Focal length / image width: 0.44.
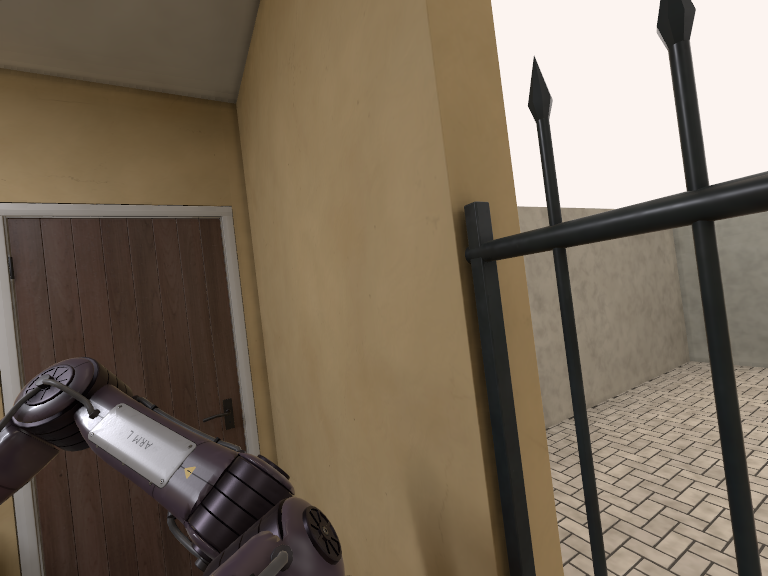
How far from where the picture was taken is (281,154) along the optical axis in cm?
120.4

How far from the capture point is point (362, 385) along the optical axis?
81.2cm

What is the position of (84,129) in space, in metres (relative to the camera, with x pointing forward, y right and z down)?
(1.531, -1.311, -0.694)

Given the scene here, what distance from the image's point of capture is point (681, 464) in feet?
8.403

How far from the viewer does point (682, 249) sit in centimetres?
499.5

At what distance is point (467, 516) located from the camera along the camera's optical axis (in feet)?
1.735

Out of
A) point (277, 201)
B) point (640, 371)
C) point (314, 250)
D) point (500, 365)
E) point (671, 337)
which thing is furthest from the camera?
point (671, 337)

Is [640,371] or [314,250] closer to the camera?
[314,250]

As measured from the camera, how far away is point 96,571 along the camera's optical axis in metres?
1.462

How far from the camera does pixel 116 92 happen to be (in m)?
1.598

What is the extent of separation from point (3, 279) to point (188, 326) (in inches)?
26.49

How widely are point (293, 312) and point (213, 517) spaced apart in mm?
995

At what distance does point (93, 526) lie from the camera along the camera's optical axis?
1.468 m

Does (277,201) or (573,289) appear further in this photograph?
(573,289)

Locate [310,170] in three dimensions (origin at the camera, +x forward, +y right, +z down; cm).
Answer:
(97.2, -20.4, -32.6)

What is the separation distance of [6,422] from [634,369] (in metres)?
5.309

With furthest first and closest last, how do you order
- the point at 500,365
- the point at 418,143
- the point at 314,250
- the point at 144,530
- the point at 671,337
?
the point at 671,337 > the point at 144,530 > the point at 314,250 > the point at 418,143 > the point at 500,365

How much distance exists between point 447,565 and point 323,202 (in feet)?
2.641

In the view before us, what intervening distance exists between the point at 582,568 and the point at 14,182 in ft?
10.254

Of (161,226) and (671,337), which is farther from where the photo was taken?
(671,337)

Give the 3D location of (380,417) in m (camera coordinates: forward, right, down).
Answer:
(0.748, -0.007, 0.277)

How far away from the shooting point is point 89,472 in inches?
58.02

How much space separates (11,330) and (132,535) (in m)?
0.997
